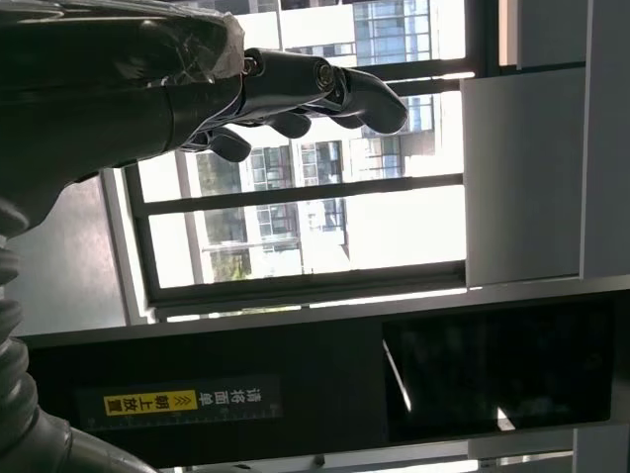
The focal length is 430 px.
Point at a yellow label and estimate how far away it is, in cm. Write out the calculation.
Location: (132, 404)
Endpoints: (104, 406), (196, 399)
Apparent size = √((196 − 104)² + (406 − 399)²) = 92 px
True size ≈ 9.1 cm
Depth = focal length × true size ÷ apparent size = 430 × 9.1 ÷ 92 = 42.5 cm
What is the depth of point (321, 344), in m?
0.403
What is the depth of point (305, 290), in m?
2.605
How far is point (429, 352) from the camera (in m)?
0.404
